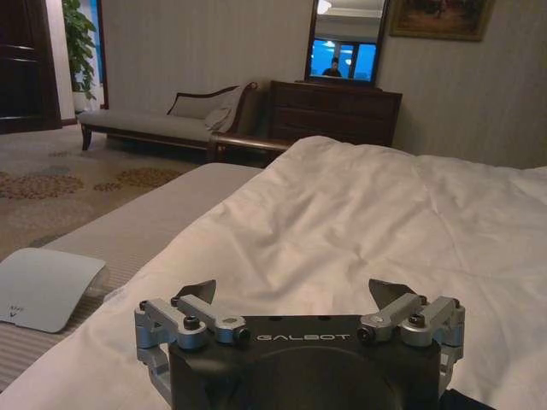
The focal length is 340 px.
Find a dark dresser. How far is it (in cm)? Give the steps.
Position in the image: (348, 114)
Edge pixels: (270, 110), (396, 117)
Size in the image = √((396 − 270)² + (117 − 110)²) = 126 px
Real size ≈ 110.7 cm
Distance = focal length × real size / size in the image = 340 × 110.7 / 126 = 298.7 cm
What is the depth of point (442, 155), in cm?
333.3
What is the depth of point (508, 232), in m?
0.716
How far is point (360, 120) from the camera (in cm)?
294.7
